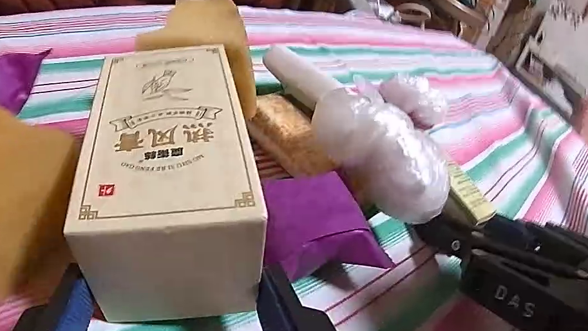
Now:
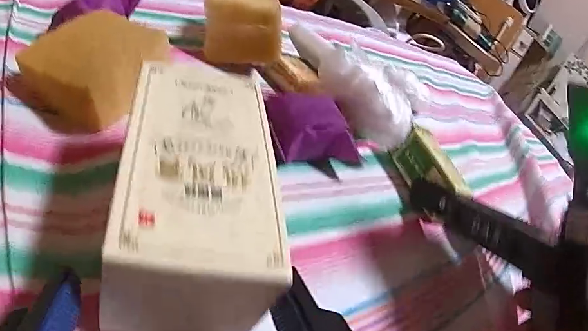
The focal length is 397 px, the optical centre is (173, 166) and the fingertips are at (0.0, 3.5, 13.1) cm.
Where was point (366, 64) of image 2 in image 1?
[376, 103]
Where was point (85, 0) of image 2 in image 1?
out of view
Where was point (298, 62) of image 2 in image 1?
[281, 104]
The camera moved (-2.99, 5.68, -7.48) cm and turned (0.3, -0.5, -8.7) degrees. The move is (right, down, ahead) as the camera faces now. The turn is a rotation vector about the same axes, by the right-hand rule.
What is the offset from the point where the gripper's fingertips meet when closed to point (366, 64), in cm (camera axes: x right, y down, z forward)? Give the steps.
In image 1: (376, 103)
Lens distortion: too large to triangulate
Depth ~ 23.5 cm
Right of the camera ~ 12.8 cm
Down from the camera ~ -6.8 cm
From the fingertips = (right, down, depth) - fingertips = (12.8, -6.8, 23.5) - (0.0, 3.5, 13.1) = (12.8, -10.3, 10.4) cm
Is that point where the fingertips would close? no
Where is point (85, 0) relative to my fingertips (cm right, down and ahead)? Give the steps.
In image 1: out of view, so can't triangulate
Depth ~ 23.3 cm
Right of the camera ~ -5.7 cm
Down from the camera ~ -10.6 cm
From the fingertips = (right, down, depth) - fingertips = (-5.7, -10.6, 23.3) - (0.0, 3.5, 13.1) = (-5.7, -14.1, 10.2) cm
Is that point where the fingertips would close? no
